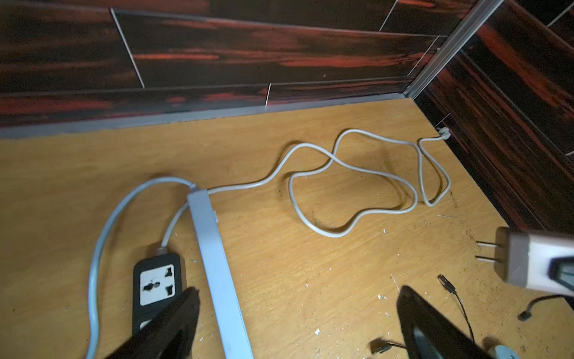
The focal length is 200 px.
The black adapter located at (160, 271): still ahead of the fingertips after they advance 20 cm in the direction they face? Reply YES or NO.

NO

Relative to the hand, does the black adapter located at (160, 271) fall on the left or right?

Left

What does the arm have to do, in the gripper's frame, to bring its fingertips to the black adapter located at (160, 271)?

Left by 16.2 cm / down by 11.2 cm / forward by 10.9 cm

